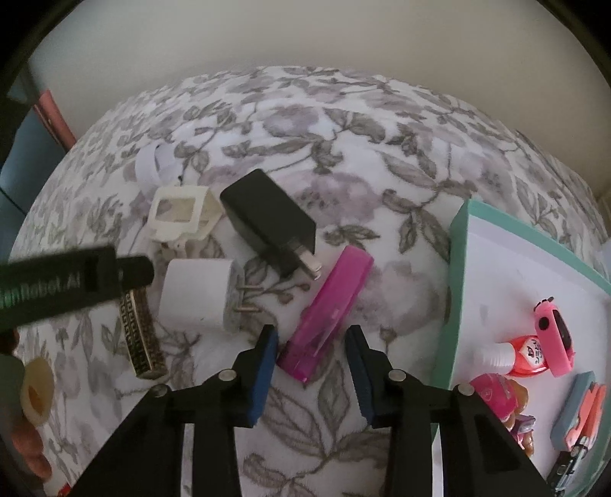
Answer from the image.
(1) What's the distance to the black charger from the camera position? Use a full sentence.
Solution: From the viewpoint of this photo, the black charger is 114 millimetres away.
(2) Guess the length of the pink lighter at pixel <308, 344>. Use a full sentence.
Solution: In the real world, the longest dimension of the pink lighter at pixel <308, 344> is about 78 millimetres.
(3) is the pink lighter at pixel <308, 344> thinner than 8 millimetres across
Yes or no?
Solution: no
